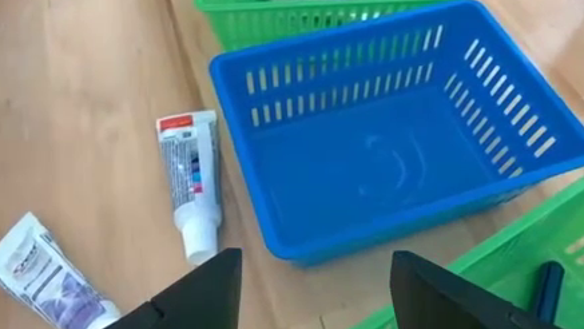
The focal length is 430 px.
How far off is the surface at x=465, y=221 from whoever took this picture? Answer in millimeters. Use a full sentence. The z-distance from the camera to the surface at x=465, y=221 is 235mm.
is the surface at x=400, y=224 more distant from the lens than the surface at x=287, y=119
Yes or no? No.
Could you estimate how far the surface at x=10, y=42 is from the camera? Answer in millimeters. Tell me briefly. The depth at the surface at x=10, y=42 is 310mm.
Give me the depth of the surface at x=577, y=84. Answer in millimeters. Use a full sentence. The surface at x=577, y=84 has a depth from the camera of 289mm.
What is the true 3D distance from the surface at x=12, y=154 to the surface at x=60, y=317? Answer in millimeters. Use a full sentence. The distance from the surface at x=12, y=154 to the surface at x=60, y=317 is 121mm.
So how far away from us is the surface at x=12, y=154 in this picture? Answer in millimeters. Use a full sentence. Along the camera's viewing axis, the surface at x=12, y=154 is 258mm out.
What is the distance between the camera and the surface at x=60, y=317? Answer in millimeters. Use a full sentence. From where the picture was taken, the surface at x=60, y=317 is about 188mm away.
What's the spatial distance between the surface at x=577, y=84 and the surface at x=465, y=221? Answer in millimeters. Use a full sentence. In the real scene, the surface at x=577, y=84 and the surface at x=465, y=221 are separated by 136mm, point to point.
